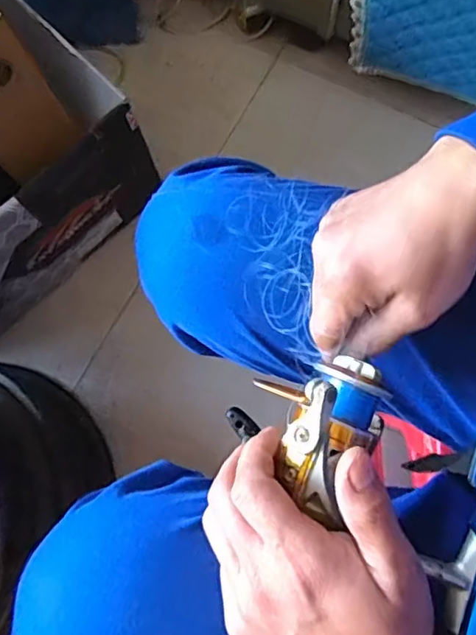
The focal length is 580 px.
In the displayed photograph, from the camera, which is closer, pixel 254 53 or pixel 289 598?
pixel 289 598

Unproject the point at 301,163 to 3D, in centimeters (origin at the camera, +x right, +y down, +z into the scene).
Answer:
(10.7, -26.3, 95.5)

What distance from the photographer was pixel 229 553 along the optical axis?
287mm

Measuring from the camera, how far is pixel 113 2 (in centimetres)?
95.8

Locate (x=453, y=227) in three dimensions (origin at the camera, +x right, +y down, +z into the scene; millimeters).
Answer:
(106, -45, 277)

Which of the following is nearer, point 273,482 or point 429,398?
point 273,482

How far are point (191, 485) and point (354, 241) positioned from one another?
19.5cm

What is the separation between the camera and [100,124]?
0.651m

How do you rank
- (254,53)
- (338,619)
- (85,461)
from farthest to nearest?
1. (254,53)
2. (85,461)
3. (338,619)

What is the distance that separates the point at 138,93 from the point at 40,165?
330 millimetres

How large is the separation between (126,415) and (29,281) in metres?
0.229

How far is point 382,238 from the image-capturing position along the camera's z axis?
0.283 m

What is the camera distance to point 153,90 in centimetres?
93.9

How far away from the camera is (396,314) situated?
30.1 cm

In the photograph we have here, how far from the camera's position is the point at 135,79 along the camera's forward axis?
0.941 metres

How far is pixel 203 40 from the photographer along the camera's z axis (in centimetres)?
93.8

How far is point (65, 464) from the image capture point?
0.737m

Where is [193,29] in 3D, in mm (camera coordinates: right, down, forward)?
(-76, -492, 939)

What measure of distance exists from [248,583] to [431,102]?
828 millimetres

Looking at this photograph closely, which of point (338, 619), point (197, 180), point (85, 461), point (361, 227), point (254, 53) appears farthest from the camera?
point (254, 53)

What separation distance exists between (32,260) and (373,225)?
56.9cm

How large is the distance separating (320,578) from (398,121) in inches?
32.25

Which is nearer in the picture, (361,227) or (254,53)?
(361,227)
